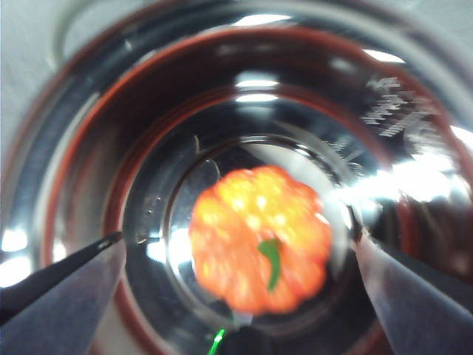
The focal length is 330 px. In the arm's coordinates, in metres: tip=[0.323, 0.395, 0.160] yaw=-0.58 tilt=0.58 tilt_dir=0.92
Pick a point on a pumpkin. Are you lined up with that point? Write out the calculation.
Pumpkin: at (259, 237)
Going straight down, the gripper lands at: (239, 241)
Error right in the picture ≈ 0.009 m
Error up in the picture ≈ 0.002 m
Picture right, in the arm's axes = (cos(yaw), sin(yaw)) = (cos(-0.58), sin(-0.58)) = (0.836, -0.548)
Picture up, in the arm's axes = (-sin(yaw), cos(yaw)) = (0.548, 0.836)
Move = error right × picture right + error up × picture up = 0.009 × (0.836, -0.548) + 0.002 × (0.548, 0.836) = (0.009, -0.003) m
New position = tip + move = (0.323, 0.395) + (0.009, -0.003) = (0.332, 0.392) m
Length of the move = √(0.009² + (-0.003)²) = 0.009 m
Lined up (within 0.02 m)? 0.009 < 0.02, so yes
